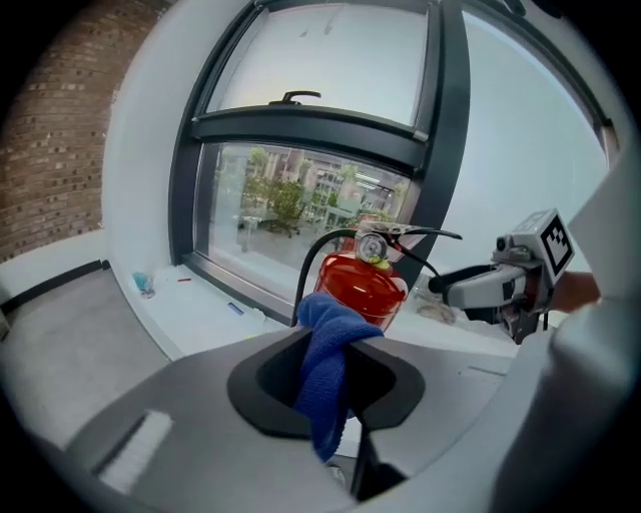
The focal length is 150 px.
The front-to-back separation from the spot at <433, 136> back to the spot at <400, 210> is 159 millimeters.
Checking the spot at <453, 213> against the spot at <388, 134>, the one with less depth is the spot at <388, 134>.
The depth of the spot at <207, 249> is 749 millimeters.
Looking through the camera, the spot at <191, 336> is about 361 millimeters away.
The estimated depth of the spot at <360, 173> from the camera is 423 millimeters.
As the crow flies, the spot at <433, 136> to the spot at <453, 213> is 236 millimeters.
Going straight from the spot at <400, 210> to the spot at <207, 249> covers 943 millimeters.
